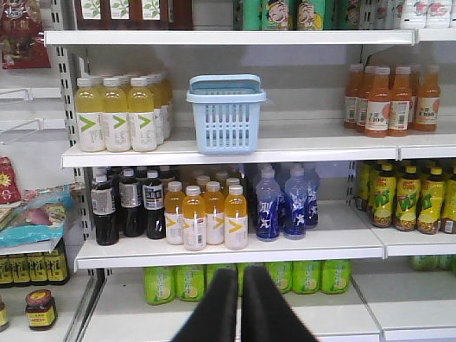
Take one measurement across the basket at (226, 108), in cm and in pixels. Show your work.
True size ≈ 19.9 cm
Edge pixels: (226, 75), (226, 154)
Size in the image = 154 − 75 = 79 px
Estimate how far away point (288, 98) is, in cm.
144.4
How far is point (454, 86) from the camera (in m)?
1.46
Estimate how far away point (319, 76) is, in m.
1.43
